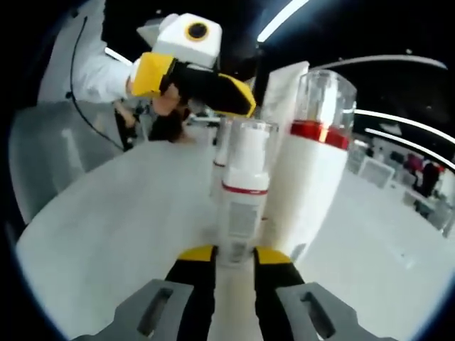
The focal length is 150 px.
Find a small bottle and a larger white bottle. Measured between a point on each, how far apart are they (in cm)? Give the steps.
Small bottle: at (247, 177), depth: about 7.7 cm
Larger white bottle: at (311, 158), depth: about 8.2 cm
Gap across the image: about 4.1 cm
Depth gap = 8.2 - 7.7 = 0.5 cm
Total distance = sqrt(gap across the image^2 + depth gap^2) = sqrt(4.1^2 + 0.5^2) = 4.1 cm
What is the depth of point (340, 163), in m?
0.082
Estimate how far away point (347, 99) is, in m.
0.070
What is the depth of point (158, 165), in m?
0.338
